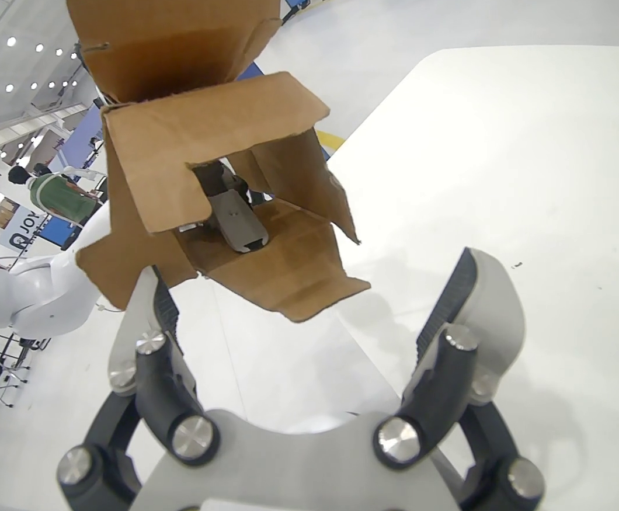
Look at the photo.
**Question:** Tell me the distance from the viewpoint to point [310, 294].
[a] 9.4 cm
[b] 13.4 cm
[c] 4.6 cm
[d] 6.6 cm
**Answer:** [b] 13.4 cm

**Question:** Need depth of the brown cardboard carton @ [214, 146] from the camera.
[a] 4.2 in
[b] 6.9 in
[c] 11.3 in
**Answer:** [a] 4.2 in

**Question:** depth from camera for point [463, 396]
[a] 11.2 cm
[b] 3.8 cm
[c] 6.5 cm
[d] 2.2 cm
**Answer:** [c] 6.5 cm

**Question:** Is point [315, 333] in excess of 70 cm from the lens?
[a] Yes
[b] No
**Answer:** [a] Yes

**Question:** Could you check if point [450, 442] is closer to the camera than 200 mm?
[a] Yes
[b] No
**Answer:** [b] No

